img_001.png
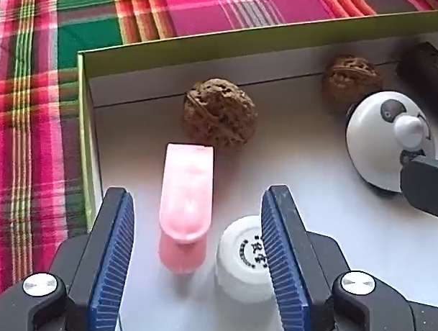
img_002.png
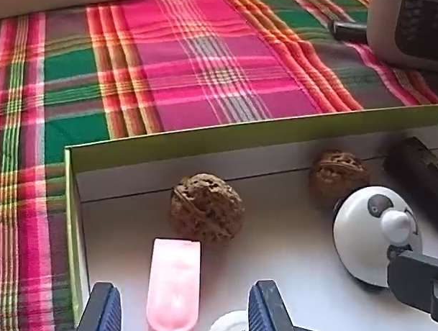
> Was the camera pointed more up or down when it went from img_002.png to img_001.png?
down
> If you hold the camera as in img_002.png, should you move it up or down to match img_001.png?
down
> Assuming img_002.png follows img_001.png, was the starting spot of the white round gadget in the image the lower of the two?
no
